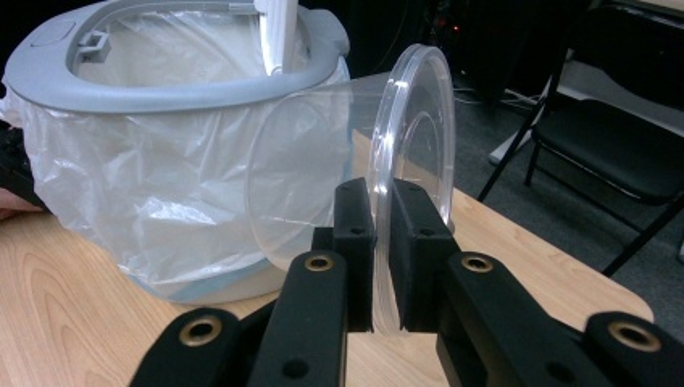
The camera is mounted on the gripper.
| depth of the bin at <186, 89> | 20 cm |
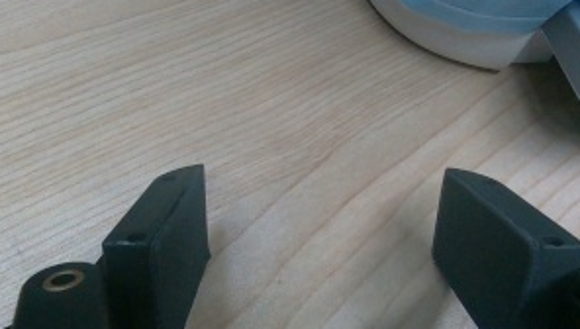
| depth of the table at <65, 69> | 13 cm |
